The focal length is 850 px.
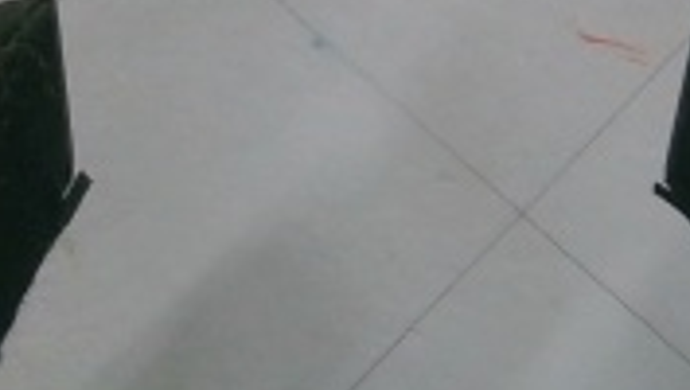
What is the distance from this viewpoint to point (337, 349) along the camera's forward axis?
0.141 meters

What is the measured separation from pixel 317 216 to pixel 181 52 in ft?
0.139

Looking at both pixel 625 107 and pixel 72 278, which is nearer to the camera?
pixel 72 278

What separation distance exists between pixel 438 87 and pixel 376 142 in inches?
0.68

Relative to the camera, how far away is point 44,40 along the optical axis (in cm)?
9.9

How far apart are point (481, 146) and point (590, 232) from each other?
0.080 ft

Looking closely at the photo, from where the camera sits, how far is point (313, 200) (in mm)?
151

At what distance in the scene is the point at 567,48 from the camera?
0.167 m

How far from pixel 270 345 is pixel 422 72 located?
0.196 ft

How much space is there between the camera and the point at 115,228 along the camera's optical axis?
146 millimetres

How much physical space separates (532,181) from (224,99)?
0.192 feet

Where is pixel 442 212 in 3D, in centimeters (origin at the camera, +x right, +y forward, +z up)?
(1.7, 15.1, -0.3)

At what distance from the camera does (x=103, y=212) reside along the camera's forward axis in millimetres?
147

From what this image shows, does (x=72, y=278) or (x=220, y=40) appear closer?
(x=72, y=278)

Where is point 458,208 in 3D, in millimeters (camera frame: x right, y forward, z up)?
(20, 152, -2)

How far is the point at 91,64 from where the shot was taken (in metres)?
0.158

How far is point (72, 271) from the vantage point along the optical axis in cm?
14.2

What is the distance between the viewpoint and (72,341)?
13.8 centimetres

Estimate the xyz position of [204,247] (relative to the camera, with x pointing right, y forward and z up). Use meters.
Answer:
(-0.024, 0.146, -0.009)

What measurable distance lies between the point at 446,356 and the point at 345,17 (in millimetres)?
68
